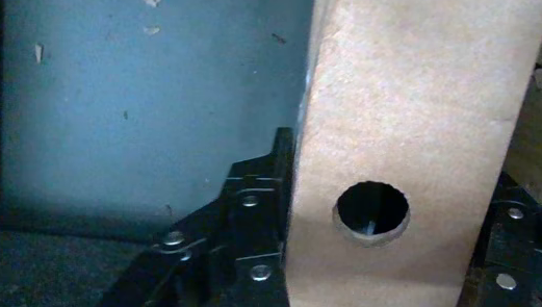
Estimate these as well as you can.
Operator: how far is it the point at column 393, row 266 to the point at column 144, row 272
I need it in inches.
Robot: 2.6
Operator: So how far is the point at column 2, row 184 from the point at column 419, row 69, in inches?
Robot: 10.4
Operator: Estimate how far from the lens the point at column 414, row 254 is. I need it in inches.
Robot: 4.8
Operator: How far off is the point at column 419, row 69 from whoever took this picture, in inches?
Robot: 4.2
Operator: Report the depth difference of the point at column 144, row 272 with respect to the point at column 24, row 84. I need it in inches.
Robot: -6.5
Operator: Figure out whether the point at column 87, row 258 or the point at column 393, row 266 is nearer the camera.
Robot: point at column 393, row 266
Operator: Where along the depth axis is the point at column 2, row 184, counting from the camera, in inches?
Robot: 11.2
